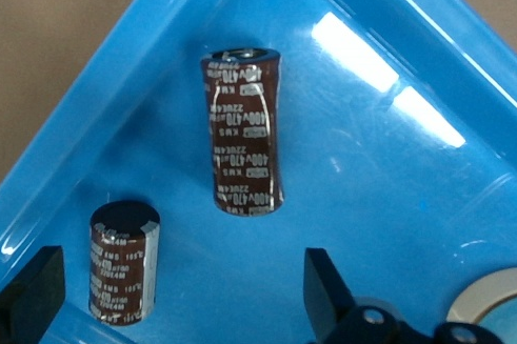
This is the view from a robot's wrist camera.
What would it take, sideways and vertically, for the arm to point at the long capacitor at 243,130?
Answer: 2.3 centimetres to the right, then 5.8 centimetres up
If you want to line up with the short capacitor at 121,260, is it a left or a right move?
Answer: left
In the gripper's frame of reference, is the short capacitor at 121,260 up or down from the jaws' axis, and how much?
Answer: 0.3 centimetres up
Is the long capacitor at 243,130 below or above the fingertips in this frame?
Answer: above
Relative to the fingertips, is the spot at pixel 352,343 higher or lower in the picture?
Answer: lower
